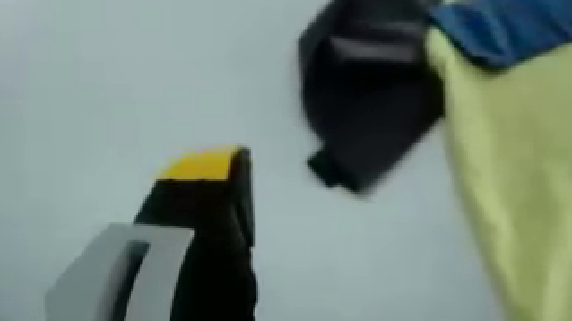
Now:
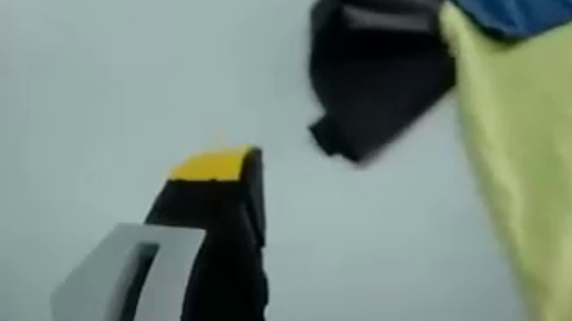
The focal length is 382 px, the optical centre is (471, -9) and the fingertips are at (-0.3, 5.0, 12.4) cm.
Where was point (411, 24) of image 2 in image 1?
[397, 54]
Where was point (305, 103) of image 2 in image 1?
[298, 130]
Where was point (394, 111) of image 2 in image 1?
[386, 142]
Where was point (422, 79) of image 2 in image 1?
[411, 110]
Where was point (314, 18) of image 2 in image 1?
[302, 49]
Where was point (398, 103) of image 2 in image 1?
[389, 134]
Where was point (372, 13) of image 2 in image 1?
[358, 44]
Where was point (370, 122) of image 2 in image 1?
[362, 153]
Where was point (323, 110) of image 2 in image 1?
[318, 142]
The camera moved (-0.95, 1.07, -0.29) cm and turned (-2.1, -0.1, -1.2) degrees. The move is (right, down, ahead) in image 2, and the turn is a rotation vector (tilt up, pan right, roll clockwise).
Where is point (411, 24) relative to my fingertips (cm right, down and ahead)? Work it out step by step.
Match in image 1: (397, 54)
Lens distortion: too large to triangulate
Depth ~ 29.0 cm
Right of the camera = (x - centre x) * depth / focal length = (411 - 471) * 29.0 / 382 = -4.6 cm
Down from the camera = (y - centre y) * depth / focal length = (24 - (-9)) * 29.0 / 382 = 2.5 cm
From the fingertips = (right, down, depth) - fingertips = (-4.6, 2.5, 29.0) - (-0.3, 5.0, 12.4) = (-4.3, -2.5, 16.6) cm
Would closing now pinch that exact spot? no
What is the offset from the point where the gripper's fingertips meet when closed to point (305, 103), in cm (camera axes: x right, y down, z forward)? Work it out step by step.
Match in image 1: (298, 130)
Lens distortion: too large to triangulate
Depth ~ 24.2 cm
Right of the camera ~ -11.7 cm
Down from the camera ~ 7.8 cm
From the fingertips = (right, down, depth) - fingertips = (-11.7, 7.8, 24.2) - (-0.3, 5.0, 12.4) = (-11.4, 2.8, 11.8) cm
Would closing now pinch that exact spot? no
